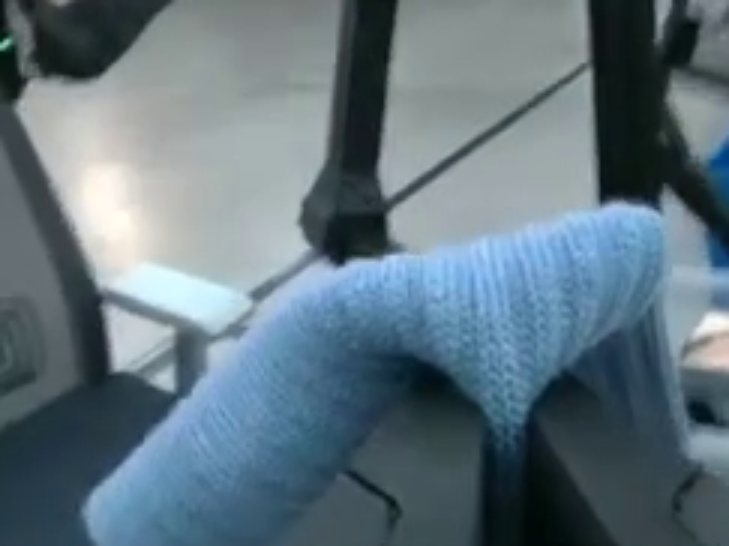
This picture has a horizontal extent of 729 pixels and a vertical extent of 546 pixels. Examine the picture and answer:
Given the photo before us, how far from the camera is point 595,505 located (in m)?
0.068

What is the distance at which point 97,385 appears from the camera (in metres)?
1.508

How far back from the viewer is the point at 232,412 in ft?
0.348

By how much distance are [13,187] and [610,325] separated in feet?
4.468

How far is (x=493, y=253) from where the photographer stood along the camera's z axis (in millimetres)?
95

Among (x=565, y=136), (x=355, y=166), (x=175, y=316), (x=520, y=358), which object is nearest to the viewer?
(x=520, y=358)

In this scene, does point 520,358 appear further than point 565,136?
No

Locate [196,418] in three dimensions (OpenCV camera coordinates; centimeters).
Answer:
(-1.9, 1.6, 11.0)

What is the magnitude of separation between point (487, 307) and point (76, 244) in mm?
1422

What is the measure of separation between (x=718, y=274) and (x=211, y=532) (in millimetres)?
605

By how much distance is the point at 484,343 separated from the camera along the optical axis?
0.090 m

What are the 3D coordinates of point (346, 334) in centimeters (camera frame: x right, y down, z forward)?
(-0.2, 0.6, 9.7)

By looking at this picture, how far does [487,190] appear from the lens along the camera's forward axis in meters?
3.477

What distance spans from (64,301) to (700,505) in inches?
57.55

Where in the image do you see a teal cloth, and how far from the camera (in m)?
(385,355), 0.096 m

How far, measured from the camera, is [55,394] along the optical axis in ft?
4.882

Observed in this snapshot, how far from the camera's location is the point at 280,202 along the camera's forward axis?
3.374 m
